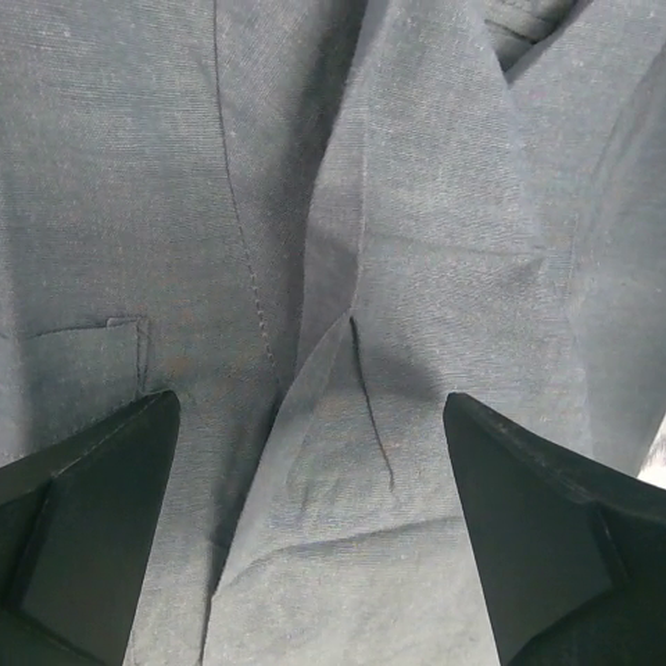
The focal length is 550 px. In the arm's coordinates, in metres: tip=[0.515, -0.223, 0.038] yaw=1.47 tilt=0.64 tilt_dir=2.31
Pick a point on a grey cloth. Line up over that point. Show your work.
Grey cloth: pixel (294, 214)
Where the gripper would land: (299, 394)
Gap right in the picture ≈ 0.001 m
Gap up in the picture ≈ 0.050 m
Picture right, in the arm's axes = (cos(yaw), sin(yaw)) = (cos(1.47), sin(1.47)) = (0.101, 0.995)
Picture up, in the arm's axes = (-sin(yaw), cos(yaw)) = (-0.995, 0.101)
Move = gap right × picture right + gap up × picture up = 0.001 × (0.101, 0.995) + 0.050 × (-0.995, 0.101) = (-0.050, 0.006) m
Goal = tip + move = (0.515, -0.223) + (-0.050, 0.006) = (0.465, -0.217) m
Distance to move = √((-0.050)² + 0.006²) = 0.050 m
Lined up already (within 0.02 m)? 0.050 ≥ 0.02, so no
